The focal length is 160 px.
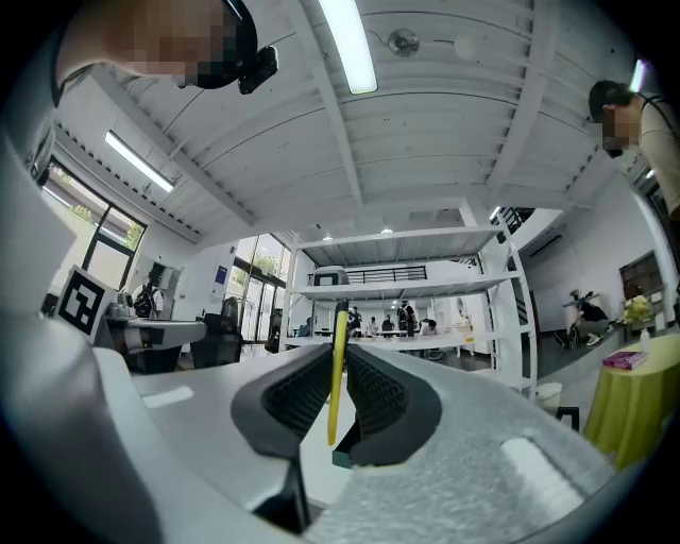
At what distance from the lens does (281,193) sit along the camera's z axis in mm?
2108

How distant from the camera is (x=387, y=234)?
1.256 meters

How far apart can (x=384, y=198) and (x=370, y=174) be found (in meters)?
0.362

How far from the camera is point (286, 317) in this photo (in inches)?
47.91

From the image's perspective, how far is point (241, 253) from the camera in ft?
15.376

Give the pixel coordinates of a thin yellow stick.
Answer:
(337, 373)

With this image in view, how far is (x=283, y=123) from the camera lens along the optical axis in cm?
121.2

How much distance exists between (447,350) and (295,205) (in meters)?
4.839

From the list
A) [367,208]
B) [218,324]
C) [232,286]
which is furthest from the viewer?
[232,286]

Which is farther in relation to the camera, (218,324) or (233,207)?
(233,207)

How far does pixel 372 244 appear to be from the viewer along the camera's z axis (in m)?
1.412

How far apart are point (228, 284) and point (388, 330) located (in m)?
5.498

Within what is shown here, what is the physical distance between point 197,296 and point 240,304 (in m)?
1.536

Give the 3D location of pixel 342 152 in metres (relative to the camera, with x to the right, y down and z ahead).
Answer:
(0.029, -1.113, 1.373)

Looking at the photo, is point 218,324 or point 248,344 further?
point 248,344

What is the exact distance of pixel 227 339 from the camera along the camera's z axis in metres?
1.265

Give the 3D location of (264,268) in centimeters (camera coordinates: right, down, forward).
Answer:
(-273.5, 5.3, 550.8)

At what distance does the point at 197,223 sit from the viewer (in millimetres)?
2703
